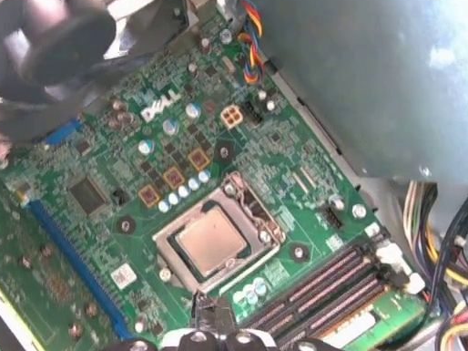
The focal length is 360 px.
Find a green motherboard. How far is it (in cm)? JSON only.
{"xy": [188, 183], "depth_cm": 21.2}
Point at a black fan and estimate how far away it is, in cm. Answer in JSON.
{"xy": [43, 28], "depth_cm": 10.6}
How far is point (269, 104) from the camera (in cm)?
20.5
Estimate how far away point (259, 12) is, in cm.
18.9
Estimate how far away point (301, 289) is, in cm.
21.0
